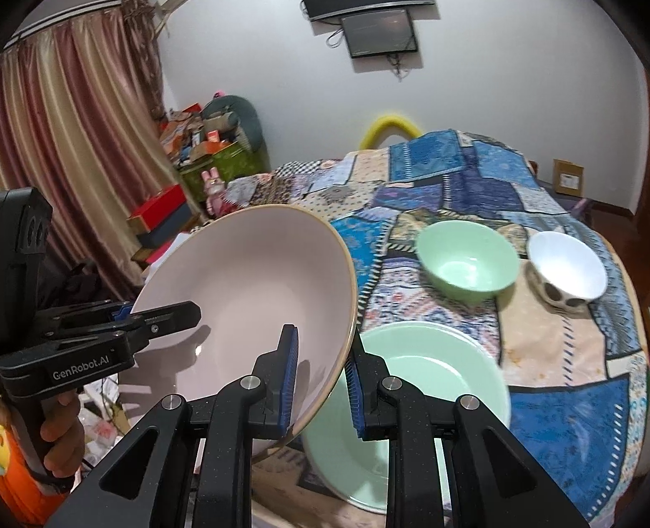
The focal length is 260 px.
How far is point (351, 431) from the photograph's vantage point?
20.0 cm

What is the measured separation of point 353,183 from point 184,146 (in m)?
1.418

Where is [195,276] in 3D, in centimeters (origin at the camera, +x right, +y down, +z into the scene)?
(-9.2, 0.8, 16.8)

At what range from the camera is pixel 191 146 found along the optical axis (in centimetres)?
148.1

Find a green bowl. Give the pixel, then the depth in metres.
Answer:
(466, 262), 0.339 metres

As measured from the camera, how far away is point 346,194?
0.699 meters

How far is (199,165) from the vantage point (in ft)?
4.721

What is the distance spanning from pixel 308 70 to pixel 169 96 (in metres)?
1.267

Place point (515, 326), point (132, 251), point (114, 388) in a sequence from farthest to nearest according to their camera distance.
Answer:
point (132, 251), point (114, 388), point (515, 326)

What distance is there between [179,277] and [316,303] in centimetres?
10.3

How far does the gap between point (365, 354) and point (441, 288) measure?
0.760 feet

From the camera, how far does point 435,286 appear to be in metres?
0.305

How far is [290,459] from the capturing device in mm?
190

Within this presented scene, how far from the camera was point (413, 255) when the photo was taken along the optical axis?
0.369m

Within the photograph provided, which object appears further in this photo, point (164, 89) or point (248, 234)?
point (164, 89)

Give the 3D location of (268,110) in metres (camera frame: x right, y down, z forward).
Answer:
(-0.382, -1.077, 1.540)

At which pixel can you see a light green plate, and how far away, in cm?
(428, 383), 21.8 cm

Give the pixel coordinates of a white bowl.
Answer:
(568, 271)

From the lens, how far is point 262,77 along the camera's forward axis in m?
1.377

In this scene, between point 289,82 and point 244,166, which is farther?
point 244,166
